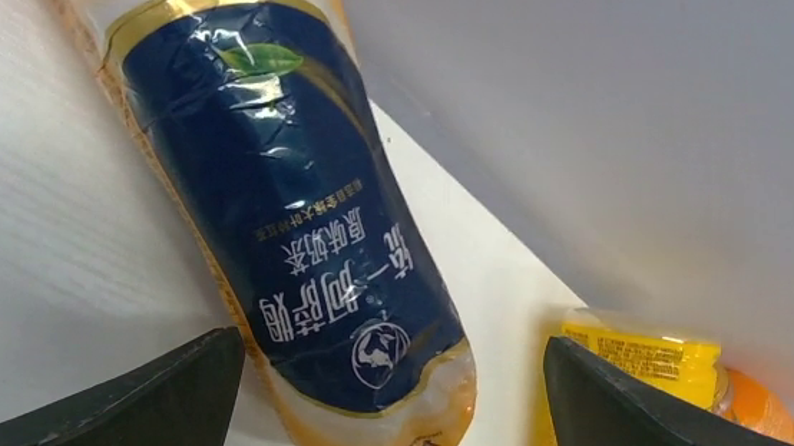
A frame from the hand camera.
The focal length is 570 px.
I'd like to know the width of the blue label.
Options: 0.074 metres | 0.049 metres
0.049 metres
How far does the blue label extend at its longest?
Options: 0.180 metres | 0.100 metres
0.100 metres
